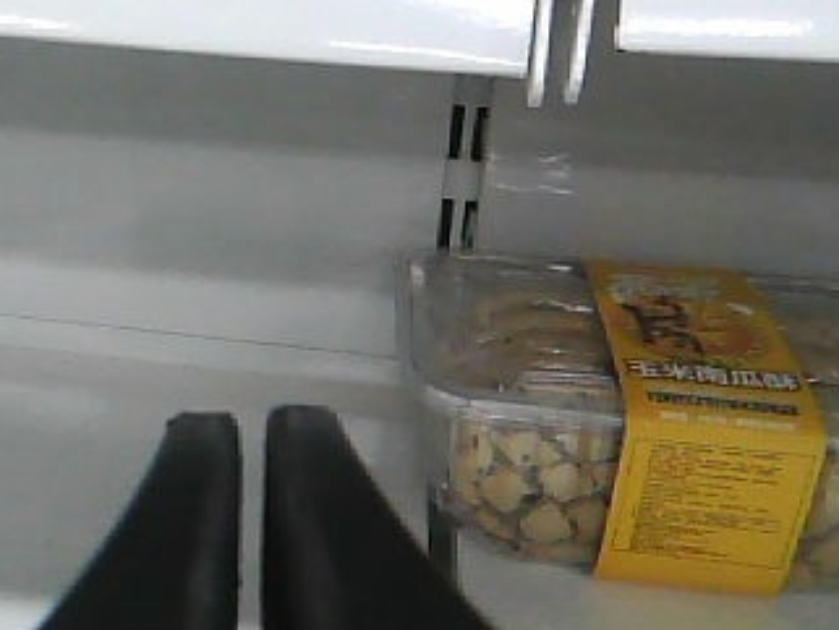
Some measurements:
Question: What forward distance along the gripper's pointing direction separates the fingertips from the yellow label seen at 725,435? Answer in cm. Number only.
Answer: 31.8

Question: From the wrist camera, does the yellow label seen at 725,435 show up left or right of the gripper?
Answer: right

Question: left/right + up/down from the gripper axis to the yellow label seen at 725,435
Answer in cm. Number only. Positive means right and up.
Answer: [18.3, -19.4]

